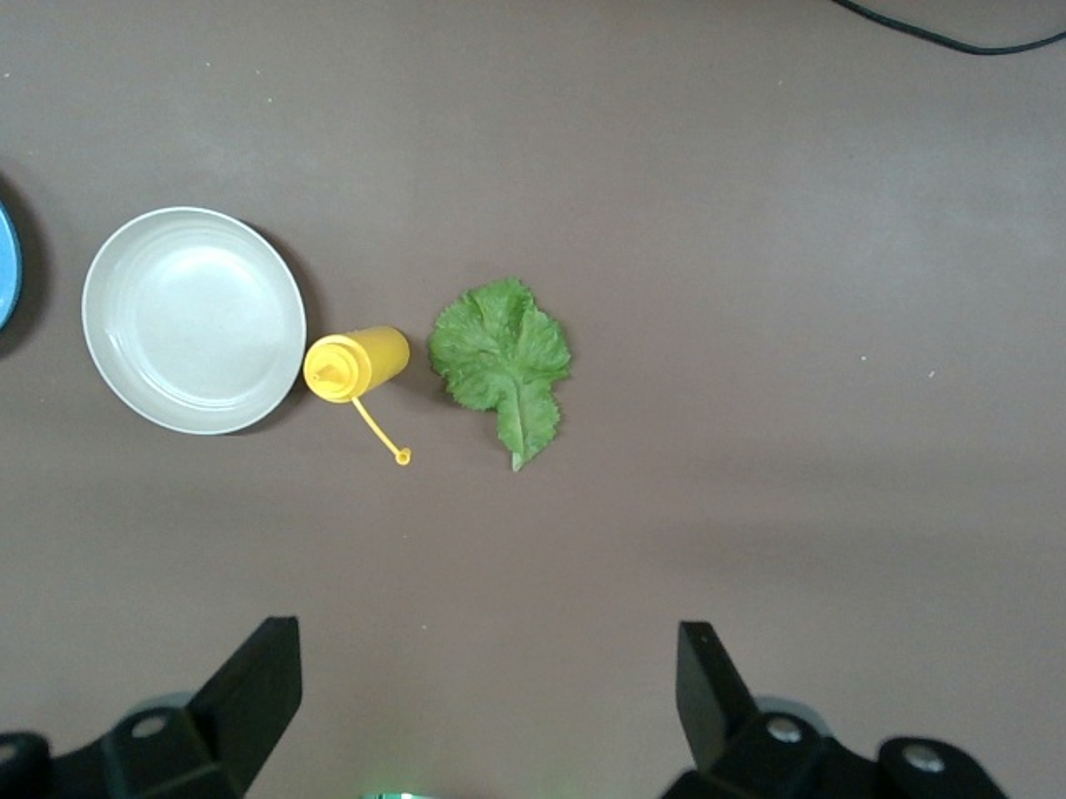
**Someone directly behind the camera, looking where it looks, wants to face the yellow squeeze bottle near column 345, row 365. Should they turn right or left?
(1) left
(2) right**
(1)

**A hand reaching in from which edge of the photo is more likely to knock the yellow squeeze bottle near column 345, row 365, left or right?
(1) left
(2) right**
(1)

